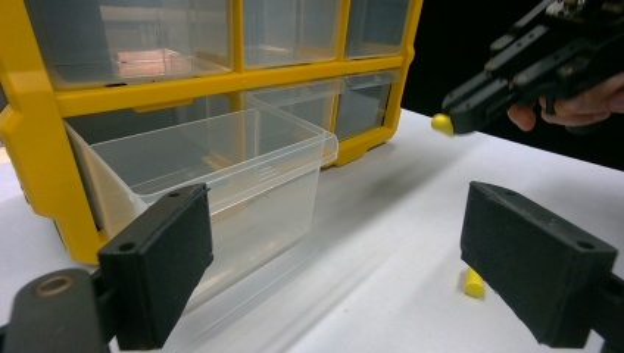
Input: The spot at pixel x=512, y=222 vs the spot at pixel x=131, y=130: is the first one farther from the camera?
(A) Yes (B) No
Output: B
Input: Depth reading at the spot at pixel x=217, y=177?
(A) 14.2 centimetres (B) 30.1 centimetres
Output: A
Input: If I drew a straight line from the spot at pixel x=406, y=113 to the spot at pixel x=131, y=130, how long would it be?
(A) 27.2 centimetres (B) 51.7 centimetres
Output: B
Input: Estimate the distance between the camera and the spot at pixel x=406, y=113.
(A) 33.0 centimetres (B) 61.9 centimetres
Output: B
